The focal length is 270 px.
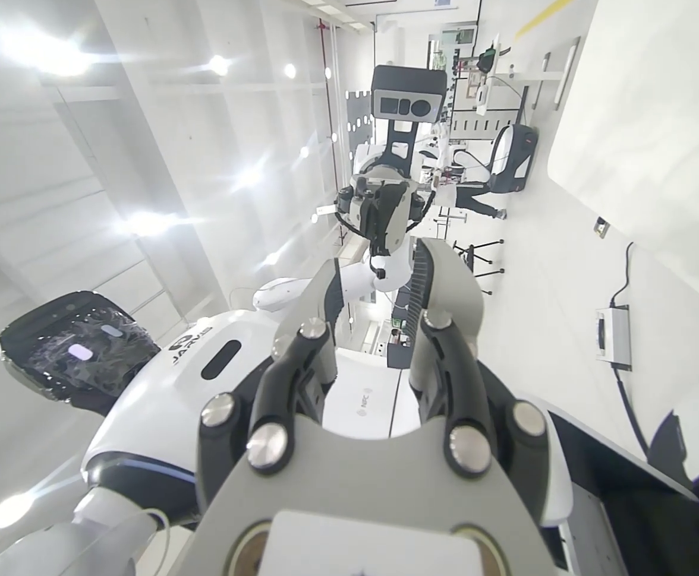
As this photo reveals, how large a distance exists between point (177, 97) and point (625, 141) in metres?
4.806

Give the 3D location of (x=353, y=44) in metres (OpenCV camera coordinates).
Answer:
(0.101, -6.400, 6.260)

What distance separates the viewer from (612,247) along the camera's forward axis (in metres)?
1.335

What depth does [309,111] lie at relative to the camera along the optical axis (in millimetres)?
6086

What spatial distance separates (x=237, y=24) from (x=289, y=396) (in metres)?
6.282

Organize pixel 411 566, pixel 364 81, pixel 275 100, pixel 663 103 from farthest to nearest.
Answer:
pixel 364 81, pixel 275 100, pixel 663 103, pixel 411 566

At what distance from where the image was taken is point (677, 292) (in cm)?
95.7

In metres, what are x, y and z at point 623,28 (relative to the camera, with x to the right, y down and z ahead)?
(0.411, -0.388, 0.319)

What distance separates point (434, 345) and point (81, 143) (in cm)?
427.7

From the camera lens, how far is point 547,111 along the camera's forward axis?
2.265 metres

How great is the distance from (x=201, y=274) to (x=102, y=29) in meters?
3.097

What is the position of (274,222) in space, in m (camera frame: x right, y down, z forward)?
(-1.611, -1.468, 5.785)

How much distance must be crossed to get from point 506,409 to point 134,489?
0.457 metres

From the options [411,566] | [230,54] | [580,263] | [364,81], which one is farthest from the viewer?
[364,81]

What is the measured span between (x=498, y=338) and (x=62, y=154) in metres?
4.963

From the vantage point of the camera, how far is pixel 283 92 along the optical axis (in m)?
5.184

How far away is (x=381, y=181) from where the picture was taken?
30.9cm

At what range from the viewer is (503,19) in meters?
4.011

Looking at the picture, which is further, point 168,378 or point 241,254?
point 241,254

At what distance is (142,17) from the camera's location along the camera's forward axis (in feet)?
9.786

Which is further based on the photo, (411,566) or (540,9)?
(540,9)

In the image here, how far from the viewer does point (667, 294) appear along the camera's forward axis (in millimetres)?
1004

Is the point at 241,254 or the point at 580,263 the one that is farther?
the point at 241,254
